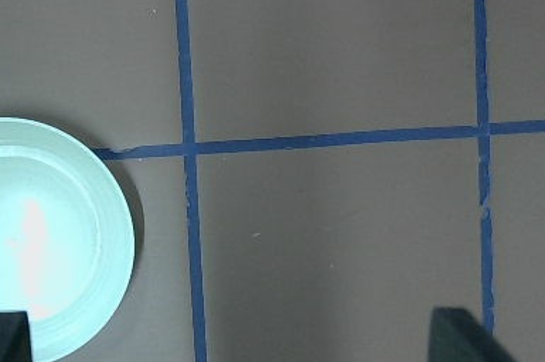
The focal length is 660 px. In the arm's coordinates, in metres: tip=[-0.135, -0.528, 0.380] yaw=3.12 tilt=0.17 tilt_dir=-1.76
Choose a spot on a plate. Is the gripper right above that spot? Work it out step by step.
Plate: at (4, 218)
Spot straight below the gripper: (193, 193)
Gap right in the image ≈ -0.152 m
Gap up in the image ≈ -0.018 m
Image right, in the arm's axes = (cos(yaw), sin(yaw)) = (cos(3.12), sin(3.12)) = (-1.000, 0.022)
Image up, in the arm's axes = (-sin(yaw), cos(yaw)) = (-0.022, -1.000)
Move = gap right * image right + gap up * image up = -0.152 * (-1.000, 0.022) + (-0.018) * (-0.022, -1.000) = (0.152, 0.015) m
Target = tip + move = (-0.135, -0.528) + (0.152, 0.015) = (0.017, -0.513) m
Distance to move = sqrt(0.152^2 + 0.015^2) = 0.153 m
Lined up (within 0.02 m)? 0.153 >= 0.02, so no
